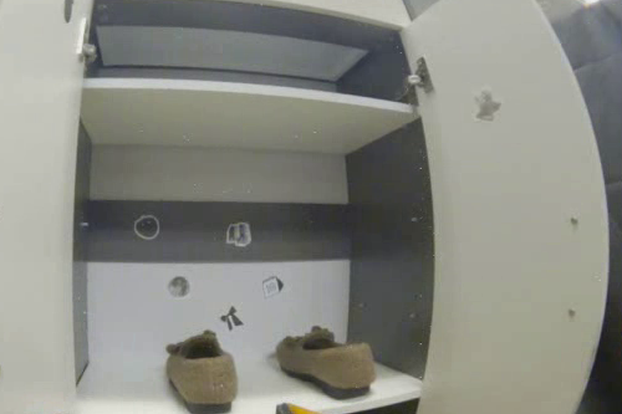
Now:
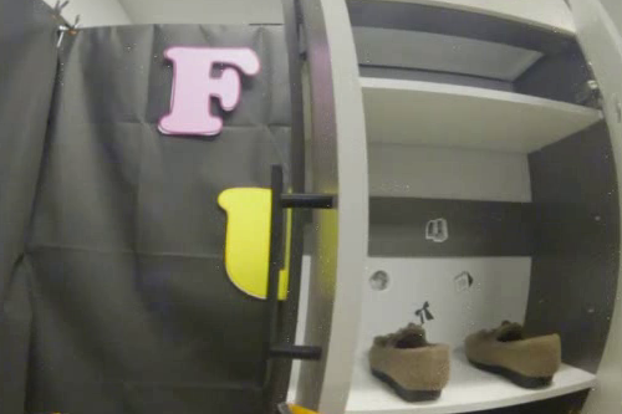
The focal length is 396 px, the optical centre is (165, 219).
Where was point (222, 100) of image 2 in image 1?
hidden
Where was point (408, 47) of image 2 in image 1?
[212, 47]
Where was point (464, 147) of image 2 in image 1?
[272, 148]
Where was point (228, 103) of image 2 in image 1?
hidden
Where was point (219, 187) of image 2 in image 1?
hidden
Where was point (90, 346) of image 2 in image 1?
out of view
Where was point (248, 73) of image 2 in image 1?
hidden
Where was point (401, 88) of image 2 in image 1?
[170, 84]
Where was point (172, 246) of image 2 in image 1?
out of view
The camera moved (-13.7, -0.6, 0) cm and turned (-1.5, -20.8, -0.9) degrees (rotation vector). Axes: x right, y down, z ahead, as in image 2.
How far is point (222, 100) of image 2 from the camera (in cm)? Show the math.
Match in image 1: hidden, so can't triangulate
Depth by eye ≈ 120.4 cm
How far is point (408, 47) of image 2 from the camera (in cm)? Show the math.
Match in image 1: (212, 47)
Lens distortion: too large to triangulate
Depth by eye ≈ 56.7 cm
